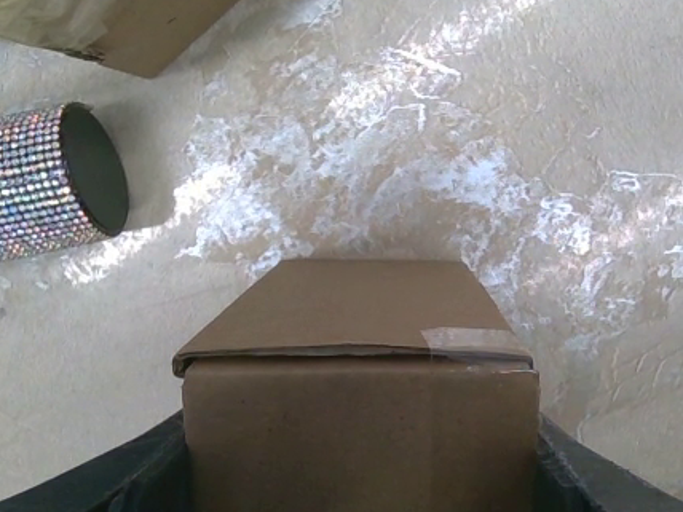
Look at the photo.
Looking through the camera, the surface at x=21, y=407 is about 9 inches away.
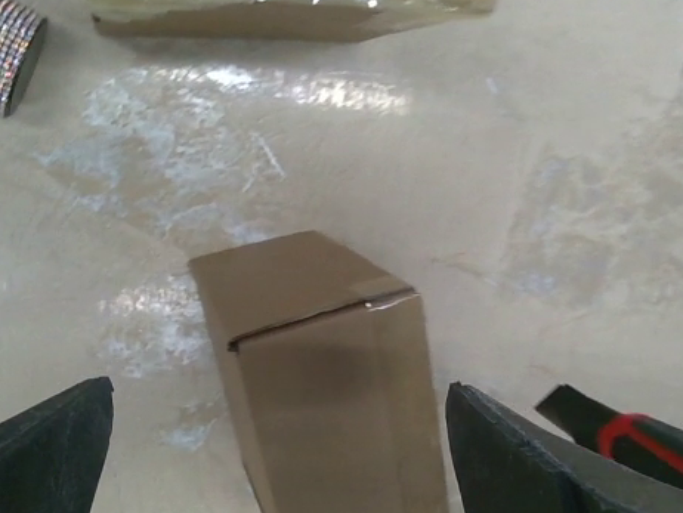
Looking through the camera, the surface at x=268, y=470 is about 7 inches away.
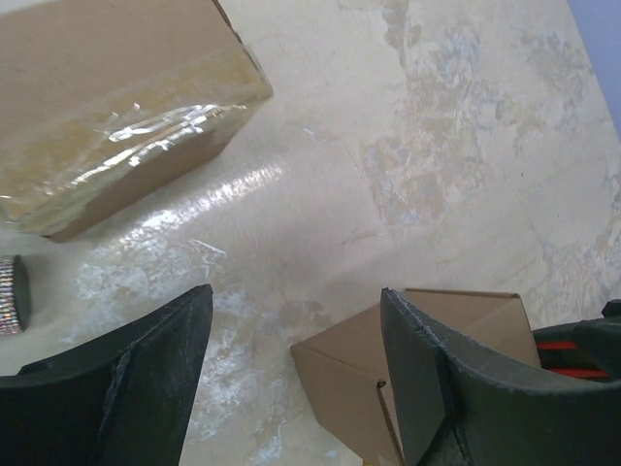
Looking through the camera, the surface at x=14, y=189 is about 5 inches away.
